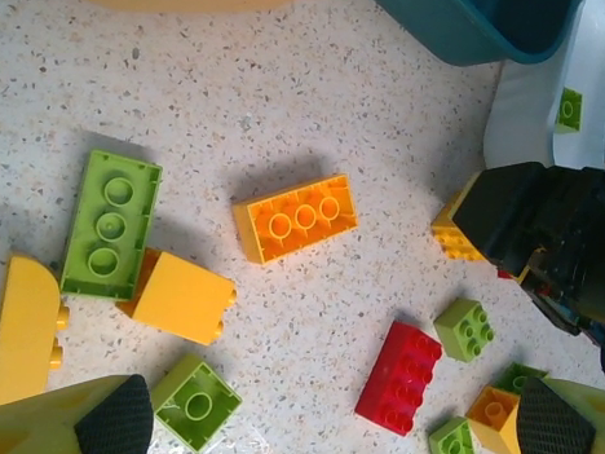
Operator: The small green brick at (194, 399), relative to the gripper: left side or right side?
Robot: Left
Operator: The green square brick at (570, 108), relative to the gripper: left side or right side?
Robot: Right
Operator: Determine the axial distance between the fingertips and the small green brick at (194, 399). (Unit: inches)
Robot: 4.1 inches
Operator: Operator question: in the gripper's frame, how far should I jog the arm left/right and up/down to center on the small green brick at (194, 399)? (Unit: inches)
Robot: 2.6 inches left, 4.4 inches down
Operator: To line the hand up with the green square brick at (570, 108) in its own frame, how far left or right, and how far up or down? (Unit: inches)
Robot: 7.8 inches right, 1.4 inches down
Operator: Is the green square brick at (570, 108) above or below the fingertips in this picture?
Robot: Above
